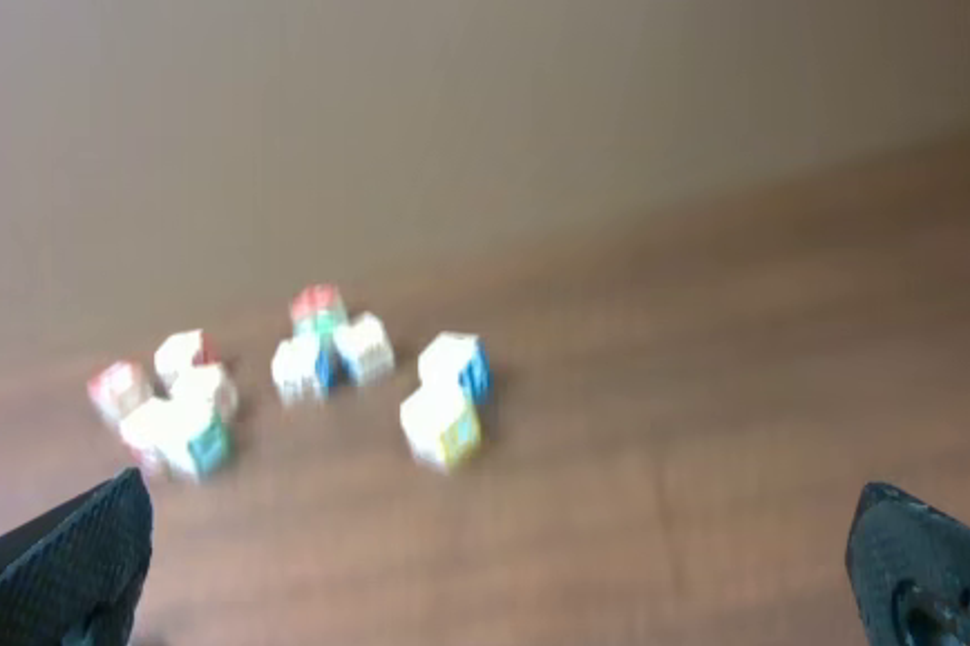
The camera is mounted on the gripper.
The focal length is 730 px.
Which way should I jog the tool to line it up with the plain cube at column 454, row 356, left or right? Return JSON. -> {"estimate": "left"}
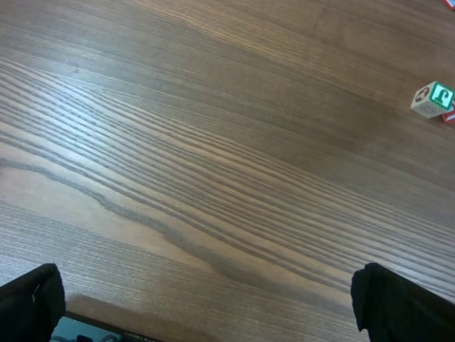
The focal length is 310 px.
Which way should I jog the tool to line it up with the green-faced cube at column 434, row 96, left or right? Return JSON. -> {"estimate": "right"}
